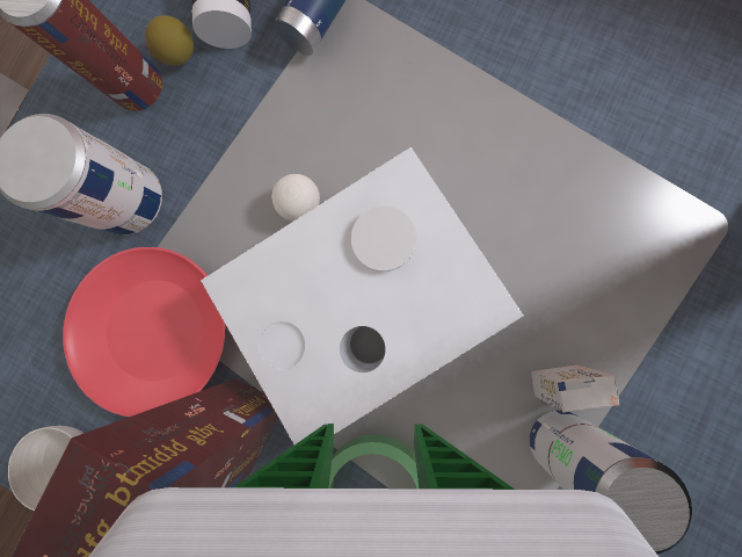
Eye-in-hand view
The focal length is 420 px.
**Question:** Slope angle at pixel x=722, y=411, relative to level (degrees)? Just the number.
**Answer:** 0

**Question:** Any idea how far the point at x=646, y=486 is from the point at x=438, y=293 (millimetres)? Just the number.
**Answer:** 170

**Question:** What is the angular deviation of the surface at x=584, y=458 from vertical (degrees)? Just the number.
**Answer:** 0

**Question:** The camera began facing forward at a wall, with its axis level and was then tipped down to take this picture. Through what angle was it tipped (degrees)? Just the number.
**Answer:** 83

